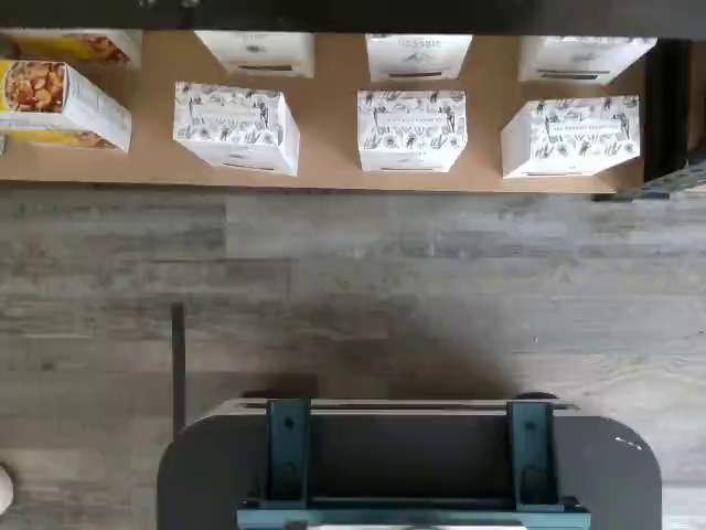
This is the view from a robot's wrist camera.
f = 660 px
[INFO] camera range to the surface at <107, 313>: 100.9 cm
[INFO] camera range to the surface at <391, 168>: 88.5 cm
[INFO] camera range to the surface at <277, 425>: 64.9 cm
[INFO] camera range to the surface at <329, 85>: 91.2 cm
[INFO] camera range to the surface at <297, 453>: 65.1 cm
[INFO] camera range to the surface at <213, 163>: 89.0 cm
